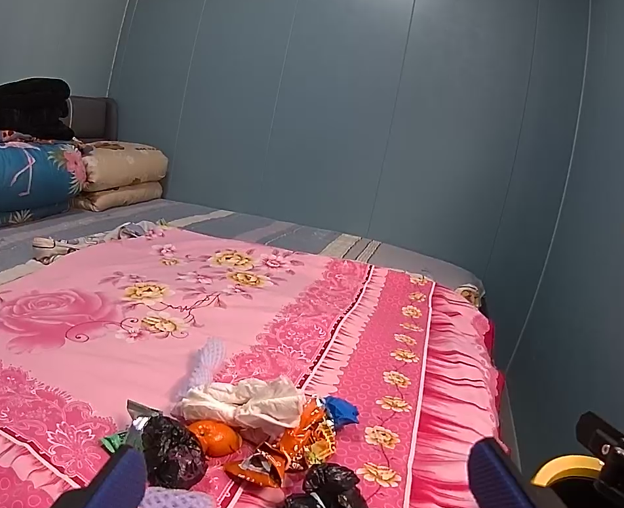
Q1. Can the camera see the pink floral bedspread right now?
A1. Yes

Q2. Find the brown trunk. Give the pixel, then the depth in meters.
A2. Not found

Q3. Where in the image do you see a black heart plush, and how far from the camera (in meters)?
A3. No black heart plush in view

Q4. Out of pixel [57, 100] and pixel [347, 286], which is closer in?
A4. Pixel [347, 286]

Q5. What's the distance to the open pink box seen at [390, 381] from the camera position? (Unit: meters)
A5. No open pink box visible

